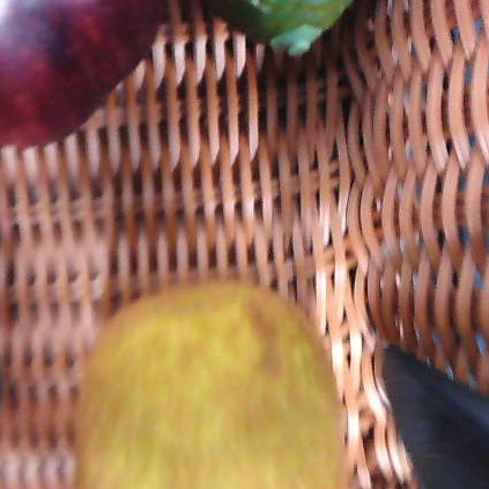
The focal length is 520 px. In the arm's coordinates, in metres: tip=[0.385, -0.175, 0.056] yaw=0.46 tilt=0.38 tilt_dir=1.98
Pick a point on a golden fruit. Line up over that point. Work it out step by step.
Golden fruit: pixel (207, 402)
Spot straight below the gripper: (196, 362)
Error right in the picture ~ 0.000 m
Error up in the picture ~ -0.001 m
Picture right, in the arm's axes = (cos(yaw), sin(yaw)) = (cos(0.46), sin(0.46)) = (0.896, 0.444)
Picture up, in the arm's axes = (-sin(yaw), cos(yaw)) = (-0.444, 0.896)
Move = error right * picture right + error up * picture up = 0.000 * (0.896, 0.444) + (-0.001) * (-0.444, 0.896) = (0.000, -0.001) m
New position = tip + move = (0.385, -0.175) + (0.000, -0.001) = (0.385, -0.176) m
Distance to move = sqrt(0.000**2 + (-0.001)**2) = 0.001 m
Lined up to begin with (within 0.02 m)? 0.001 < 0.02, so yes
